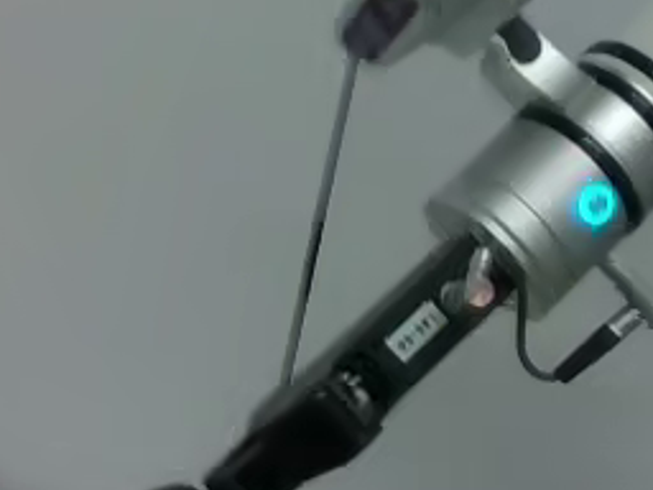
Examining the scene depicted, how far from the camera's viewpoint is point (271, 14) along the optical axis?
812mm

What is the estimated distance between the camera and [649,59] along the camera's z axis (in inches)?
21.41

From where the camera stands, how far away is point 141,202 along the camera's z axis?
83.6cm

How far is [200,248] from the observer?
2.726 feet

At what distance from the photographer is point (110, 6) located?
32.72 inches

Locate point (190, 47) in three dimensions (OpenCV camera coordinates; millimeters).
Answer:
(-72, -105, 823)

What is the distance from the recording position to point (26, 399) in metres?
0.861

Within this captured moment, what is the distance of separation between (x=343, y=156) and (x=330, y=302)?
77 mm

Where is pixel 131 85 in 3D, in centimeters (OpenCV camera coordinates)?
(-10.5, -8.6, 83.2)

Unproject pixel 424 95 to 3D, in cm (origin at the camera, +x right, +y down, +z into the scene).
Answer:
(5.0, -7.6, 79.8)

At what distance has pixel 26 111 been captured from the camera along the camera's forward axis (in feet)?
2.779

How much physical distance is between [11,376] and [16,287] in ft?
0.167

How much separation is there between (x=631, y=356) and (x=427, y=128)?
6.05 inches

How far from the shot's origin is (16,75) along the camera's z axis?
0.847m

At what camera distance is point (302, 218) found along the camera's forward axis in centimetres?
81.7

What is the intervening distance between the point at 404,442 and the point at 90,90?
253mm
